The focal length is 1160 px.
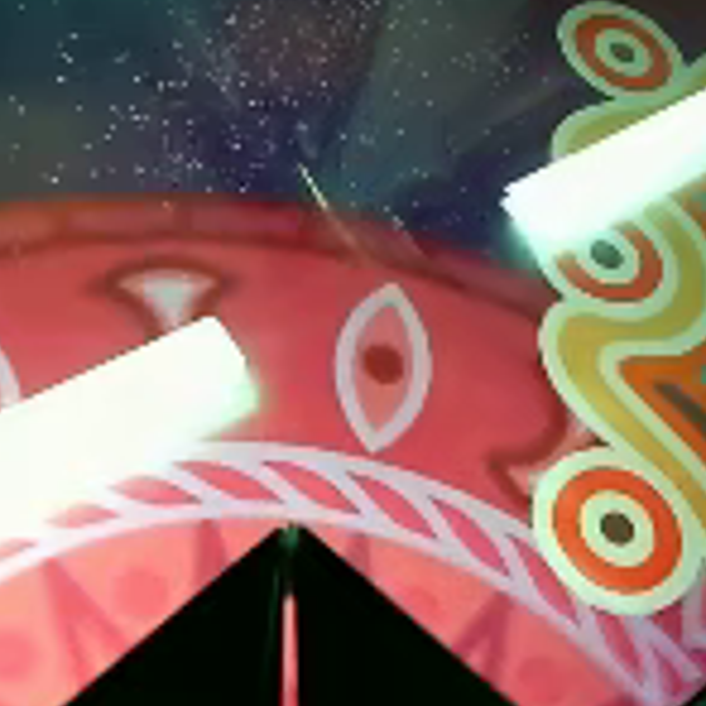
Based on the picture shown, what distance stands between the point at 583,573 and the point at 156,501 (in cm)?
21.0

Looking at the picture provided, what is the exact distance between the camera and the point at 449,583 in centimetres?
53.9

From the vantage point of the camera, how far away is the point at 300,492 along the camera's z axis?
1.761ft

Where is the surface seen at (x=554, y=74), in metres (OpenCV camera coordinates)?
(0.124, -0.172, 0.734)

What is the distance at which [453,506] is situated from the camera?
558mm

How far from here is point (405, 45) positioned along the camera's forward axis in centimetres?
70.8

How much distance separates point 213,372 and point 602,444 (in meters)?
0.206

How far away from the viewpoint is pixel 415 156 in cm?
66.5

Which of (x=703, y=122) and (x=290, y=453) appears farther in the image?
(x=703, y=122)

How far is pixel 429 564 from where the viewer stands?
540 mm

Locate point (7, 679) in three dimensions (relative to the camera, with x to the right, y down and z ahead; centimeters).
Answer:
(-14.0, 13.3, 45.4)

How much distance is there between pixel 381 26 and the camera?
711mm

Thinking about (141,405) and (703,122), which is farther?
(703,122)

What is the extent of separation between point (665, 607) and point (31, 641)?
306 mm

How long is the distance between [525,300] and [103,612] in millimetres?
288

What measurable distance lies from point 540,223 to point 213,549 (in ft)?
0.921

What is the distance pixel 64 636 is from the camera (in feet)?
1.541

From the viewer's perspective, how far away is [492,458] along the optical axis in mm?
578

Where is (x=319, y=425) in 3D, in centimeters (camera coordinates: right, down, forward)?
(-1.6, 3.5, 55.7)
